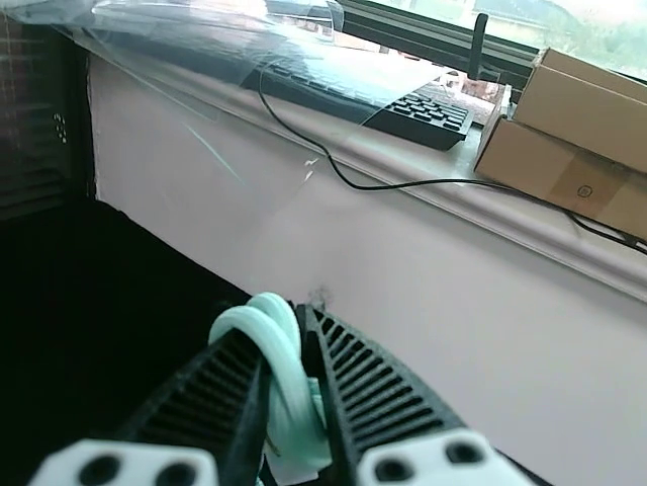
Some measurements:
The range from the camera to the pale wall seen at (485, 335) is forty-five centimetres.
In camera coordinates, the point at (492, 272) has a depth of forty-two centimetres.
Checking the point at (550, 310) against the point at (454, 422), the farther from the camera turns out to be the point at (550, 310).
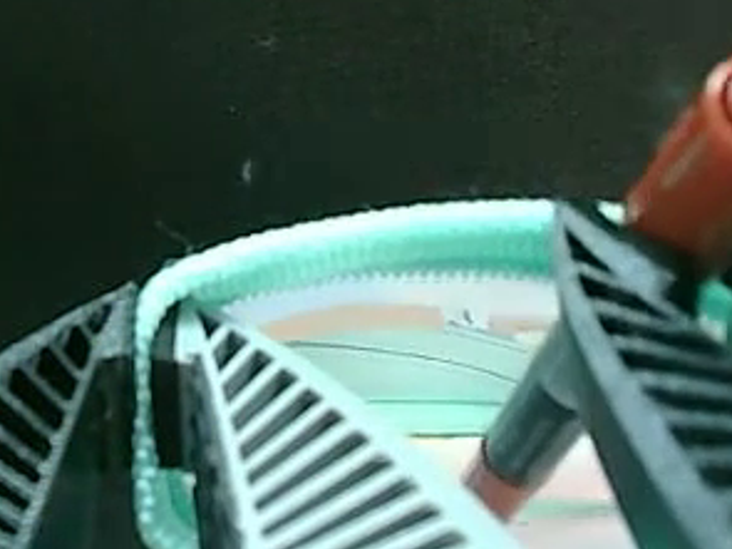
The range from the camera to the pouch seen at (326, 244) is fifteen centimetres.
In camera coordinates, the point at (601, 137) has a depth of thirty-one centimetres.
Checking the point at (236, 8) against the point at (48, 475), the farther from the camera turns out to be the point at (236, 8).
